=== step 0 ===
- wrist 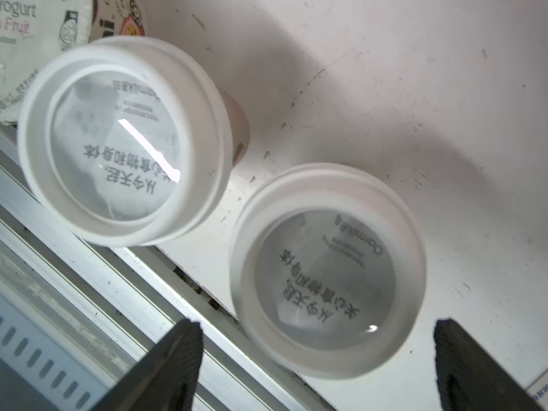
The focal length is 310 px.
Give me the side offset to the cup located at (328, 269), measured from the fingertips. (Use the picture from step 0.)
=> Right by 0.7 cm.
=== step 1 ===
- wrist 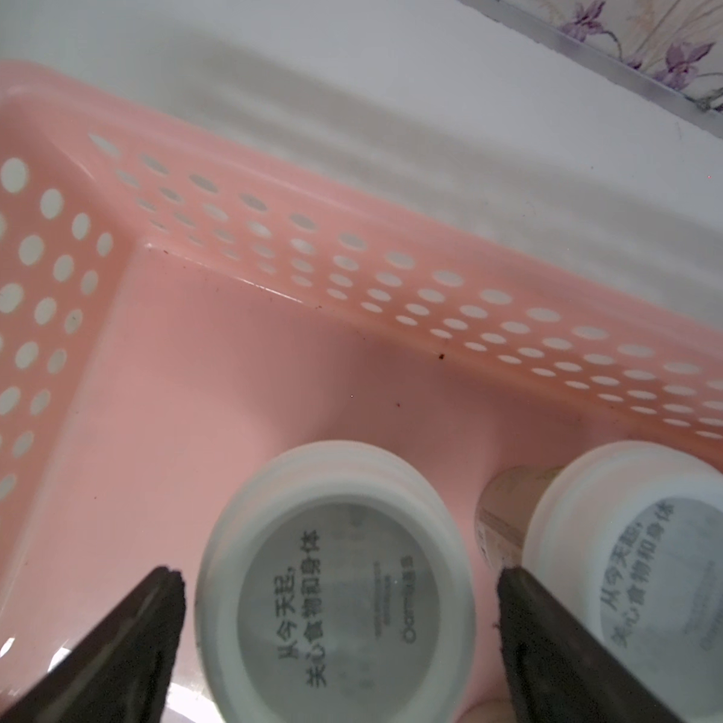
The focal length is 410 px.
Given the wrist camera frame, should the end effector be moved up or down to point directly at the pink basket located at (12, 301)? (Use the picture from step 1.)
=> Up.
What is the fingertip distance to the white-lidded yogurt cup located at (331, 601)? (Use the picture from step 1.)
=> 0.5 cm.
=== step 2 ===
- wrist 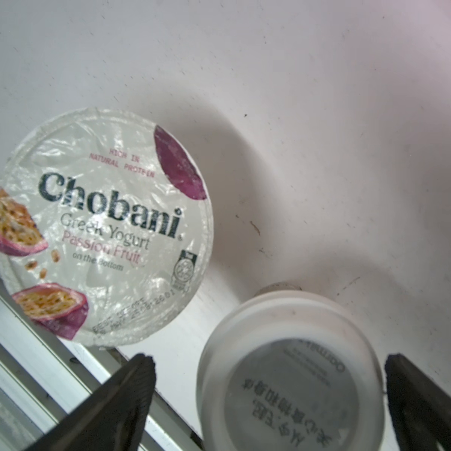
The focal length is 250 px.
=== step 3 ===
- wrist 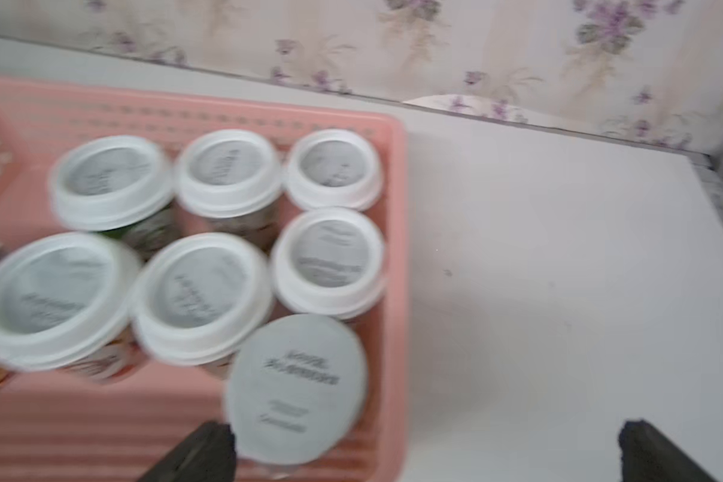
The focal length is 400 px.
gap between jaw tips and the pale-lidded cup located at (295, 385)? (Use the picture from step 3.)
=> 13.8 cm.
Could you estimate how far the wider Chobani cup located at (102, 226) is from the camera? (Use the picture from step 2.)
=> 10.9 cm.
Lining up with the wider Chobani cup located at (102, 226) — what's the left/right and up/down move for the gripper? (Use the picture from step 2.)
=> Left by 6.9 cm / up by 3.9 cm.
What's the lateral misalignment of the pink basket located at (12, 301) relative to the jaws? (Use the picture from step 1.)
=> Left by 9.9 cm.
